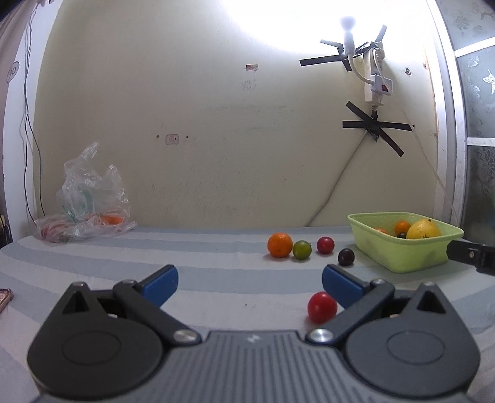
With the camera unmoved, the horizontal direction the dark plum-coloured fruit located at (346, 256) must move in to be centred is left.
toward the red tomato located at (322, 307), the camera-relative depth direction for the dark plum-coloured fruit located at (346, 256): closer
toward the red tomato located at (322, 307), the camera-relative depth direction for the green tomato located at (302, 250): closer
